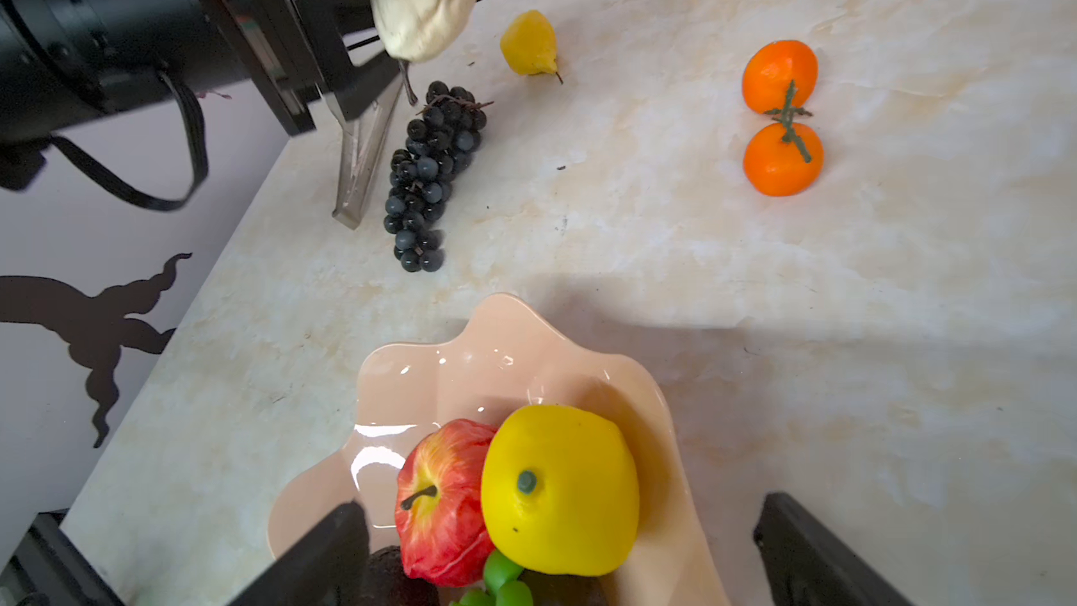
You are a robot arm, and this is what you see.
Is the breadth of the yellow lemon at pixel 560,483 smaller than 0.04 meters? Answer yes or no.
no
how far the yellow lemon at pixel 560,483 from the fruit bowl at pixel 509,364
0.111 meters
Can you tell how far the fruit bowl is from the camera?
0.257 meters
